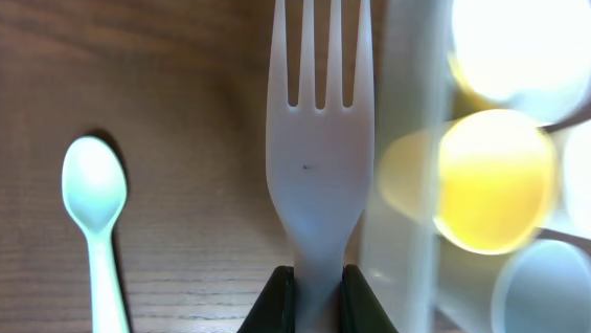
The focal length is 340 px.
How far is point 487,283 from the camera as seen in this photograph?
18.0 centimetres

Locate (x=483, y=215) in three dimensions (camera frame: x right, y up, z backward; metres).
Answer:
(0.105, -0.027, -0.184)

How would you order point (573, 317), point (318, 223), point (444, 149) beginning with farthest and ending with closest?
point (573, 317) > point (444, 149) > point (318, 223)

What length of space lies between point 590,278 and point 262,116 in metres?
0.221

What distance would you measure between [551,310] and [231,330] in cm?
20.4

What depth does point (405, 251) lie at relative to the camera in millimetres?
256

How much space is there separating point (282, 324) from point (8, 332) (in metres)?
0.216

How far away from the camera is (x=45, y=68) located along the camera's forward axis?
206 mm

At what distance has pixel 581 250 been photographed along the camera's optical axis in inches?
11.78

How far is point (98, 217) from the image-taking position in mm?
200

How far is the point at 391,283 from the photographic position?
25.3 cm

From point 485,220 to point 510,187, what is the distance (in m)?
0.027

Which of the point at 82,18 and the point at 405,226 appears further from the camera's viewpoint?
the point at 405,226

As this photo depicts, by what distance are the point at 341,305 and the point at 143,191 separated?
178 mm

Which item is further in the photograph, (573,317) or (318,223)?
(573,317)

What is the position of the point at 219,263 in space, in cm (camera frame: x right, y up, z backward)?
(-5.0, -6.3, -22.5)

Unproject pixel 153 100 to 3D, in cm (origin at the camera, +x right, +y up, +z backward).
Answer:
(-9.0, 4.2, -21.9)

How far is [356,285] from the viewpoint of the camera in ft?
0.259

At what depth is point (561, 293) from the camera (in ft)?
0.664

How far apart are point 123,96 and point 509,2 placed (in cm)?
27.5

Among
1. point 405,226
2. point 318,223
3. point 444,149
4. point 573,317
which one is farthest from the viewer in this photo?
point 405,226

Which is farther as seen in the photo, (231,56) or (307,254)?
(231,56)

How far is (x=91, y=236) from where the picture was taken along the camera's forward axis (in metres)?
0.198
